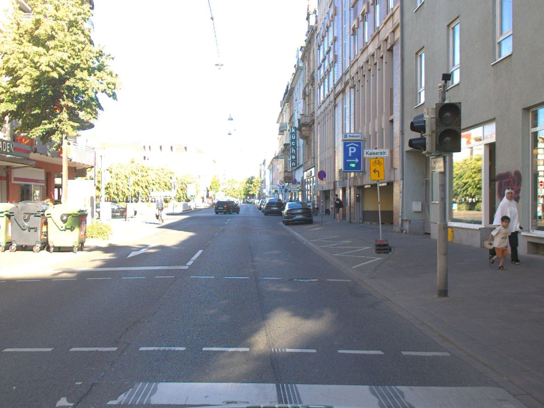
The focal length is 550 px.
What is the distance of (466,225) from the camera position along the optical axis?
16332 mm

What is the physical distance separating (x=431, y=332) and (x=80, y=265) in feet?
31.3

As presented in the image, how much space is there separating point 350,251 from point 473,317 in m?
9.66

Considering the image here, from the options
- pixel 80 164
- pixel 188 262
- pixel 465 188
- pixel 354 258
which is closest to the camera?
pixel 188 262

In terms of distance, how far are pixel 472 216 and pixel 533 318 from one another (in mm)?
11225

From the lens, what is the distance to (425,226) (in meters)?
22.2

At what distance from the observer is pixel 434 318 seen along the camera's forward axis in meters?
7.44

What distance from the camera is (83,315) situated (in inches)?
294

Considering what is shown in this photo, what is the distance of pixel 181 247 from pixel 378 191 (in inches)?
731

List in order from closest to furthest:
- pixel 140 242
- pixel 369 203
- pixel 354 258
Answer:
pixel 354 258, pixel 140 242, pixel 369 203

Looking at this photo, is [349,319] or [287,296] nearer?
[349,319]

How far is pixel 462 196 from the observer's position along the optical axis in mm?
17986

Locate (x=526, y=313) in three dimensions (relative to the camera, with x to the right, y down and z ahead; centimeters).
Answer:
(331, 137, 723)

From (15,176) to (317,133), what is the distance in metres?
28.9

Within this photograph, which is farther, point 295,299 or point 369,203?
point 369,203

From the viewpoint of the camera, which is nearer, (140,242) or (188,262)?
(188,262)

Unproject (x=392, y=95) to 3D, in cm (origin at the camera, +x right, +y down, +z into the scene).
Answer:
(559, -477, 2550)

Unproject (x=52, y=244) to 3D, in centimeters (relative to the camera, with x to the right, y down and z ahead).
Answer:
(-670, 117, 1661)

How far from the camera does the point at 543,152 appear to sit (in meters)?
14.1

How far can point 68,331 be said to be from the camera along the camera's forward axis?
656cm

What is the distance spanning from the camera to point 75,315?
297 inches

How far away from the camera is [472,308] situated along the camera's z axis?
778 cm

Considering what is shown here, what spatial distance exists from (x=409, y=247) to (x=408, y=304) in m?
7.43
